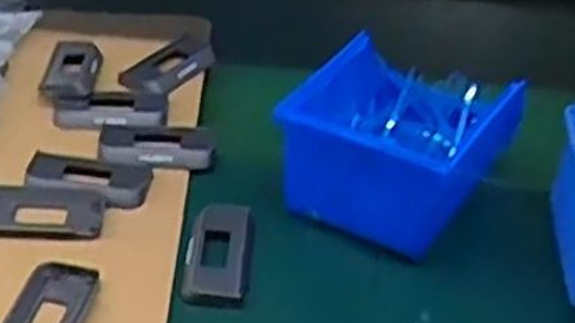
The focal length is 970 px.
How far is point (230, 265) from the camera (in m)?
0.55
